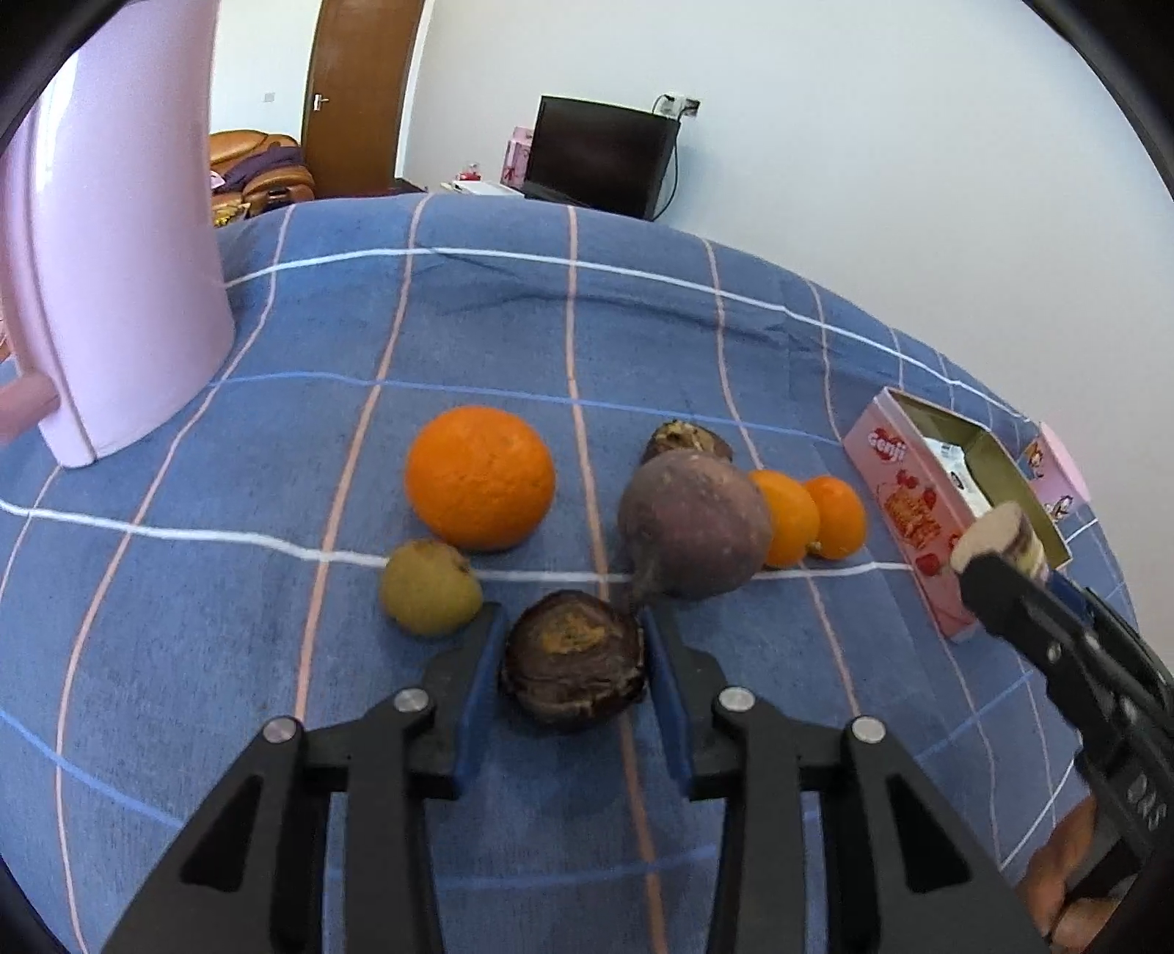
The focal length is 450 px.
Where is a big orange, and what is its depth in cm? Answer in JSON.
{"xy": [478, 475], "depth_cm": 12.1}
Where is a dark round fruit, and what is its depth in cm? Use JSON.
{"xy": [572, 667], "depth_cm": 10.0}
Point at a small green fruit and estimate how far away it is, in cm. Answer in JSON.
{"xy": [430, 591], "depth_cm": 10.9}
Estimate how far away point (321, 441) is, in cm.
15.4
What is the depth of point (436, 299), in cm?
21.3
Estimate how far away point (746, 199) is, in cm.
109.0
